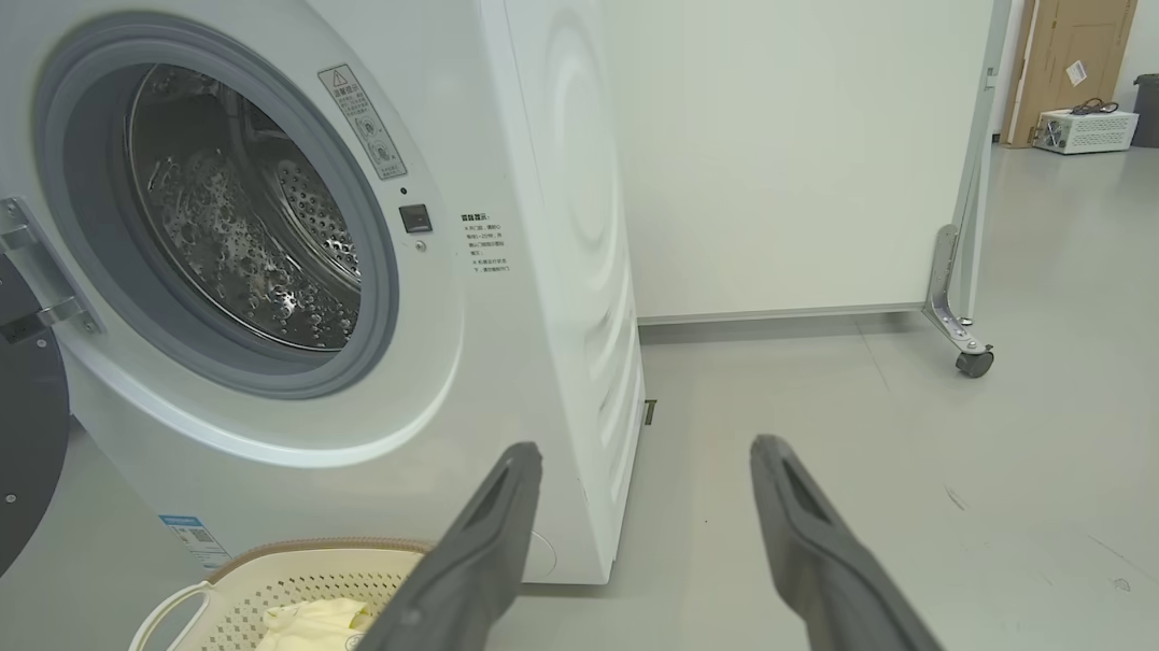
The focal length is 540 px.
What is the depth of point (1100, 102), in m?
2.325
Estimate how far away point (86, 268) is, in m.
0.475
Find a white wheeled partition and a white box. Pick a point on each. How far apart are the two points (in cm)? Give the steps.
White wheeled partition: at (962, 257), depth ≈ 103.2 cm
White box: at (1085, 129), depth ≈ 222.9 cm
Gap across the image ≈ 153.5 cm
Depth gap = 222.9 − 103.2 = 119.7 cm
Total distance = √(gap across the image² + depth gap²) = √(153.5² + 119.7²) = 194.7 cm
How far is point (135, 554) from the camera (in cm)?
80.1
